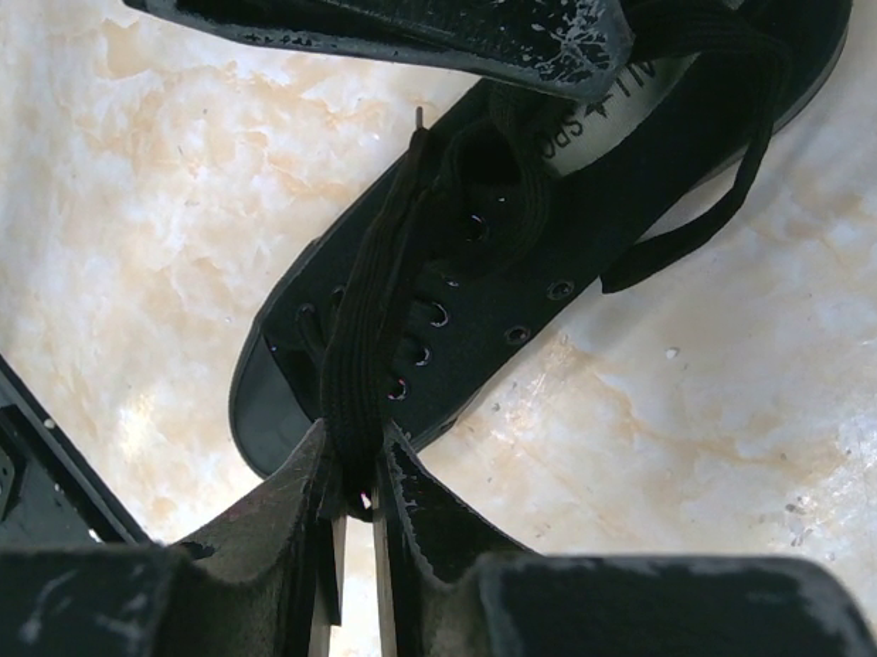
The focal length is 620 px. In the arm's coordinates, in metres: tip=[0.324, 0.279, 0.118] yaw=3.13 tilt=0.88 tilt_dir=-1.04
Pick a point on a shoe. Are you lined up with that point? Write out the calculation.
Shoe: at (564, 170)
Spot straight below the gripper: (451, 386)
Offset right in the picture ≈ 0.034 m
Offset up in the picture ≈ 0.064 m
Picture right, in the arm's axes = (cos(yaw), sin(yaw)) = (cos(3.13), sin(3.13)) = (-1.000, 0.012)
Picture up, in the arm's axes = (-sin(yaw), cos(yaw)) = (-0.012, -1.000)
Move = offset right × picture right + offset up × picture up = 0.034 × (-1.000, 0.012) + 0.064 × (-0.012, -1.000) = (-0.035, -0.064) m
Target = tip + move = (0.324, 0.279) + (-0.035, -0.064) = (0.289, 0.215) m
Length of the move = √((-0.035)² + (-0.064)²) = 0.073 m
Lined up (within 0.02 m)? 0.073 ≥ 0.02, so no
